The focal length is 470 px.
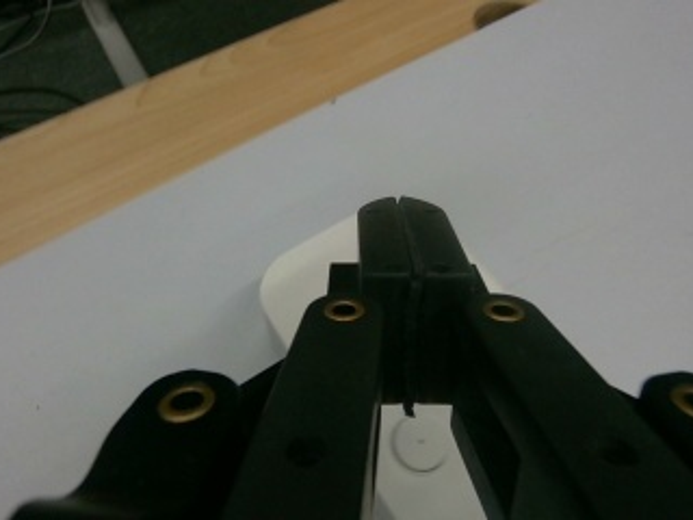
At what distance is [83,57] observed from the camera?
1.313 m

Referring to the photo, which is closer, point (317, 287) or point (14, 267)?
point (317, 287)

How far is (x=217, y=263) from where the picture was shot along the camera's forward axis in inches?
7.50

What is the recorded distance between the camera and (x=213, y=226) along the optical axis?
0.654 ft

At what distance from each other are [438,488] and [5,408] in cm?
14.7

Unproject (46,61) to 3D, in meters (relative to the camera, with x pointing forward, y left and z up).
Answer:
(1.308, 0.818, 0.542)

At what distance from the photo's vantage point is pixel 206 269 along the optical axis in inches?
7.44

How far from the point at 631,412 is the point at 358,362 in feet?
0.114

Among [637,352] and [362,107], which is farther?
[362,107]

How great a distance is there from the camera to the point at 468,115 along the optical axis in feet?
0.755

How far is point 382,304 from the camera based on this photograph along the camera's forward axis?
3.21 inches

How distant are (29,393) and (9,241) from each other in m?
0.089

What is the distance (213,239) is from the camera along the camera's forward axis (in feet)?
0.643

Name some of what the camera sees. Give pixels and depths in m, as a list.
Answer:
- power strip (295, 284): 0.152 m
- round button (419, 447): 0.126 m

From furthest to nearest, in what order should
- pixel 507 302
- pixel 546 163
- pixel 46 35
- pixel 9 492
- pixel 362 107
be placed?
pixel 46 35
pixel 362 107
pixel 546 163
pixel 9 492
pixel 507 302

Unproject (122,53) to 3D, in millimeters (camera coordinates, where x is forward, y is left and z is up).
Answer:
(1310, 615, 569)

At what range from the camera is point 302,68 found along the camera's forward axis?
280mm

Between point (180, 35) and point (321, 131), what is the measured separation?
1338 millimetres
